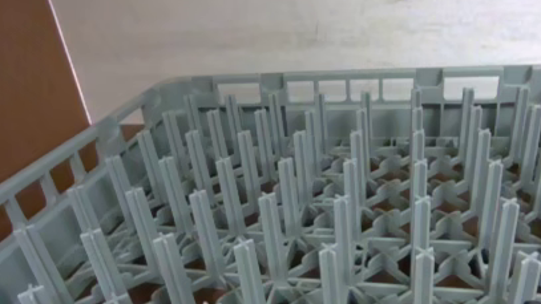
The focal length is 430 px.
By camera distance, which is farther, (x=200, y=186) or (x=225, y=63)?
(x=225, y=63)

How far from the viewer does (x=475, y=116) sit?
18.49 inches

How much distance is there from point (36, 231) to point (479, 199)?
379mm

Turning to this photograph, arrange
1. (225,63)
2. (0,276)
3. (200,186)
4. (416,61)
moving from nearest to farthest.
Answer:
(0,276) → (200,186) → (416,61) → (225,63)

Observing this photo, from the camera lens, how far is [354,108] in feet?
1.748

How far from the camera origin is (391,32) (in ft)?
1.829

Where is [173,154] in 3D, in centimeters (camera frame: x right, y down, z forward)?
(-11.8, 0.4, 54.7)

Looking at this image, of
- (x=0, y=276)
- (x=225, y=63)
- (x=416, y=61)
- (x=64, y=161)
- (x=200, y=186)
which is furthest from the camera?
(x=225, y=63)

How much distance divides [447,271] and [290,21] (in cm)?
40.1

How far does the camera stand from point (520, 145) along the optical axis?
0.451m

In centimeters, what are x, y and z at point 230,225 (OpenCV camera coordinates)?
(-3.6, 6.8, 40.3)

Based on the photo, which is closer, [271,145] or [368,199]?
[368,199]

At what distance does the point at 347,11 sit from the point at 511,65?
0.215 metres

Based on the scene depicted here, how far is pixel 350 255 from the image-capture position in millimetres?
315

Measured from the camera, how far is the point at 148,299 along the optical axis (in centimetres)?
35.0

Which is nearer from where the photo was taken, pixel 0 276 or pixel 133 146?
pixel 0 276

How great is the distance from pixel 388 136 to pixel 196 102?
0.255 metres

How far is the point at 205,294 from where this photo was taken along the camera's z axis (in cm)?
34.7

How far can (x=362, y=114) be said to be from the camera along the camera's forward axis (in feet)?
1.606

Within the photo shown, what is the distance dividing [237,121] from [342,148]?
0.140m

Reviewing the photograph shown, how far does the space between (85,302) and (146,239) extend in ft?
0.231

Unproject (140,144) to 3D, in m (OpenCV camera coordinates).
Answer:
(-0.146, -0.008, 0.505)

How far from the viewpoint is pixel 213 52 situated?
25.57 inches
